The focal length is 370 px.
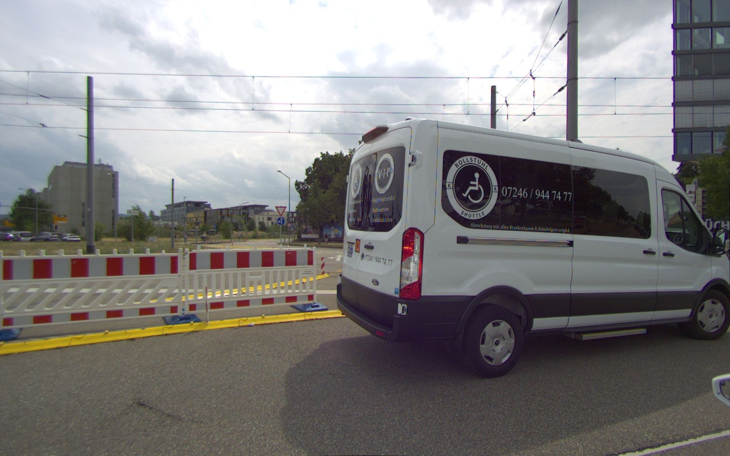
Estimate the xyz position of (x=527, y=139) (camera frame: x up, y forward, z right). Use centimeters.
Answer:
(91, 387, 165)

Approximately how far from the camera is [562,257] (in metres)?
4.05

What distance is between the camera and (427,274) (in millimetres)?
3412

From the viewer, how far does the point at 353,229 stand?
3.85 meters

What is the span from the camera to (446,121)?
11.6 feet

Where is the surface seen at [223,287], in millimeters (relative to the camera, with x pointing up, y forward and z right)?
(-1157, 7873, -3026)

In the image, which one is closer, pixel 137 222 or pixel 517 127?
pixel 517 127

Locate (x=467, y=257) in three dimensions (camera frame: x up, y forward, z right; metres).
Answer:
(-0.24, 3.57, 0.95)

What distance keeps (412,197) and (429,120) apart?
0.72 meters

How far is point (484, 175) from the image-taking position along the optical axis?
3.67 metres

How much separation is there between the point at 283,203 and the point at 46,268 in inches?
905

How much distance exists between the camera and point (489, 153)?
374cm

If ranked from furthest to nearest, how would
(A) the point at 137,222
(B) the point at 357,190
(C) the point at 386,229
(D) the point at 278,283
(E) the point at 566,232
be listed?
(A) the point at 137,222
(D) the point at 278,283
(E) the point at 566,232
(B) the point at 357,190
(C) the point at 386,229

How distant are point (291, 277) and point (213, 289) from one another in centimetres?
226

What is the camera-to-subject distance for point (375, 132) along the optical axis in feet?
11.7

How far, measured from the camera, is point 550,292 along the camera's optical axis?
3987mm

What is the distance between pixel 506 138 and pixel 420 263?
1552 mm

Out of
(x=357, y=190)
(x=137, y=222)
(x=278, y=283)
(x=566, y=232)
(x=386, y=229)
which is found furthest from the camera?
(x=137, y=222)

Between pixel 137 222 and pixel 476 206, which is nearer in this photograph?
pixel 476 206

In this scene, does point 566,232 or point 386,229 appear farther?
point 566,232

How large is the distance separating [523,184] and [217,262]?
4.72 meters

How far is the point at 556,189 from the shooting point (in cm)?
399

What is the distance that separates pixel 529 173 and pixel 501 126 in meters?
0.55
